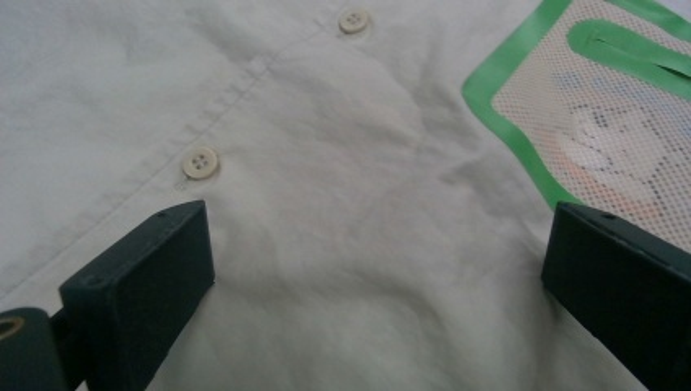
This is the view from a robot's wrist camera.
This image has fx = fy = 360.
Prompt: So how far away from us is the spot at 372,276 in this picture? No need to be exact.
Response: about 9 centimeters

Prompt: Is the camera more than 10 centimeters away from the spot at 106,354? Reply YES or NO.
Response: NO

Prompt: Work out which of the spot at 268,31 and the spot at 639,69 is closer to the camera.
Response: the spot at 639,69

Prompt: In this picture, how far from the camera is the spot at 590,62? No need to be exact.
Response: about 14 centimeters

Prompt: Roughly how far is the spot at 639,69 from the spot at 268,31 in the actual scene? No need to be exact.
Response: about 15 centimeters

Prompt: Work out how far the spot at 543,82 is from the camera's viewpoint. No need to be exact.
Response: about 13 centimeters

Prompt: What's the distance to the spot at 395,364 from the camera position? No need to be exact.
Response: about 8 centimeters

